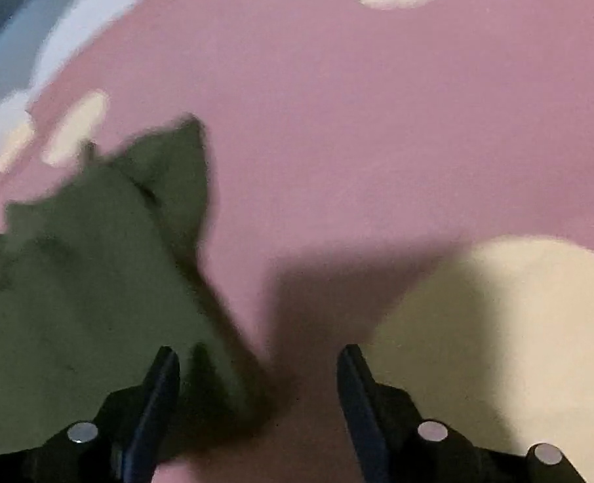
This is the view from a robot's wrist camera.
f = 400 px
Depth of the spot at pixel <277, 356> from the viewer? Answer in a sentence. The spot at pixel <277, 356> sits 164mm from the camera.
Is the spot at pixel <348, 183> or the spot at pixel <253, 388> the nearer one? Answer in a sentence. Of the spot at pixel <253, 388> and the spot at pixel <348, 183>, the one nearer the lens is the spot at pixel <253, 388>.
Tell me the distance from the viewpoint to the spot at pixel <557, 145>. Answer in a sentence. The photo places the spot at pixel <557, 145> at a depth of 150mm.
Please report the distance between the lens and the spot at pixel <335, 311>. Answer in a sentence. The z-distance from the camera to the spot at pixel <335, 311> is 163mm.
Is the spot at pixel <522, 296> nearer to the camera than the spot at pixel <182, 134>, or the other way round? Answer in a sentence. Comparing how far the spot at pixel <182, 134> and the spot at pixel <522, 296> are from the camera, the nearer is the spot at pixel <522, 296>.
distance the spot at pixel <335, 311> and the spot at pixel <277, 356>
Answer in a sentence. The vector from the spot at pixel <335, 311> to the spot at pixel <277, 356> has a length of 30mm.
